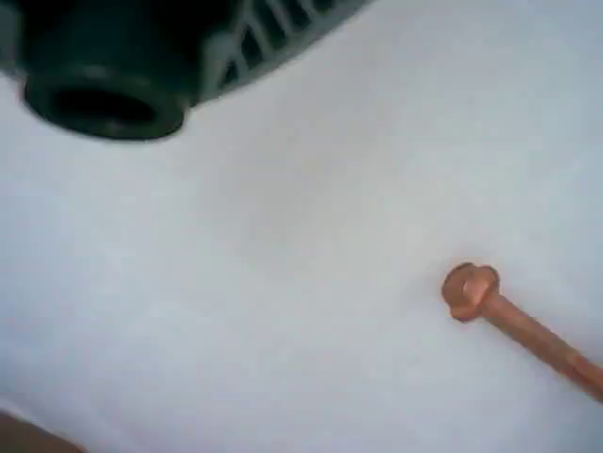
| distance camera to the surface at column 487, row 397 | 269 mm |
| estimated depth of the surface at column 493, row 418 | 265 mm |
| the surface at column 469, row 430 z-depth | 260 mm |
